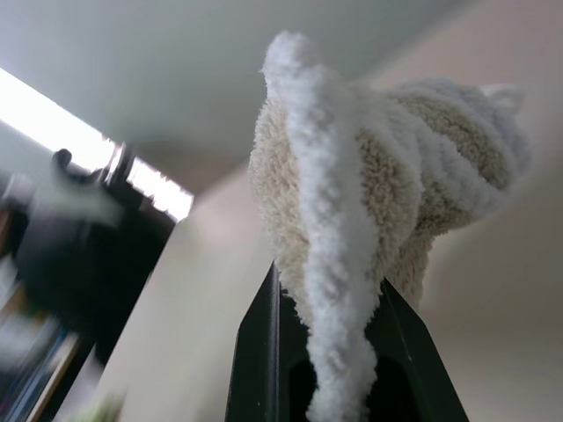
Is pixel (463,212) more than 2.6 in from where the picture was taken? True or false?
True.
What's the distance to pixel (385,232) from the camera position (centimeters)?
Around 6.5 cm.
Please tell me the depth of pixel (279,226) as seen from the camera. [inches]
Around 2.6 in.
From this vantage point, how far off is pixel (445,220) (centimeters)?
Around 9.4 cm.
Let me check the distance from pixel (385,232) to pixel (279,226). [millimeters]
Around 20 mm.
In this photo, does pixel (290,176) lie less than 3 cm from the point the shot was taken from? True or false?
False.
